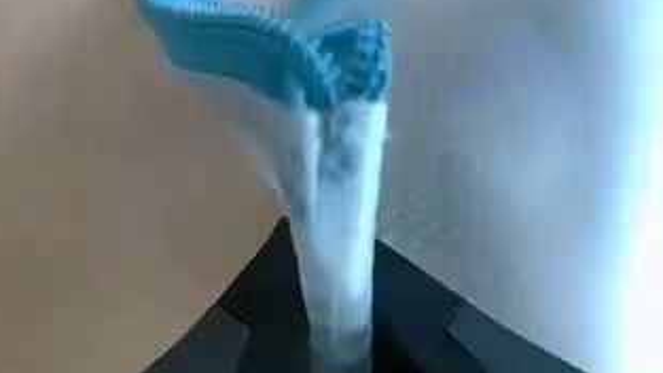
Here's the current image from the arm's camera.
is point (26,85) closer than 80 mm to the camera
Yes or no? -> no
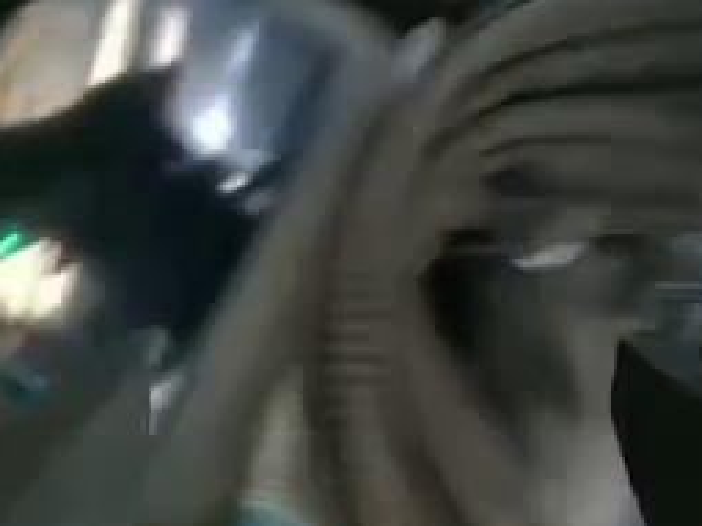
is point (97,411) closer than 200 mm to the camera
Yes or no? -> yes
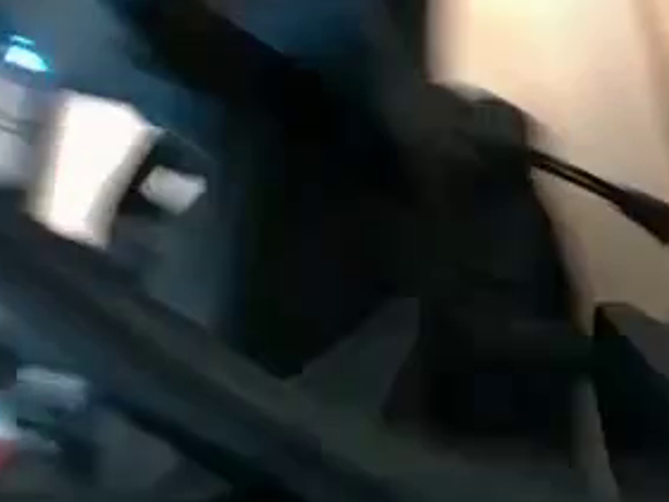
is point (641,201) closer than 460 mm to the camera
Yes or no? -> yes
